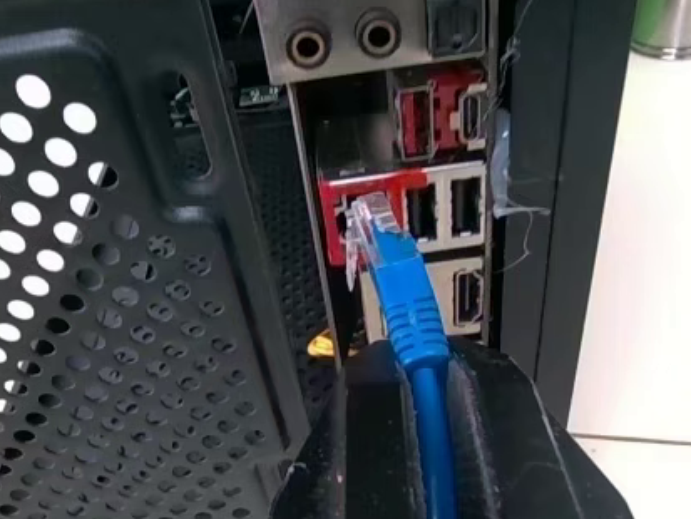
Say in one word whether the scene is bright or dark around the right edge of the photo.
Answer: Bright
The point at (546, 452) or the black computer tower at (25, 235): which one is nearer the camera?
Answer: The point at (546, 452)
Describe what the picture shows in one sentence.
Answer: A black gripper holds a blue network cable with a clear plug in front of the ports on the back of a black computer case.
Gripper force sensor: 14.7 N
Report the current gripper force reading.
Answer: 14.7 N
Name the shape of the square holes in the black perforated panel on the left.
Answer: The holes in that panel are round, not square.
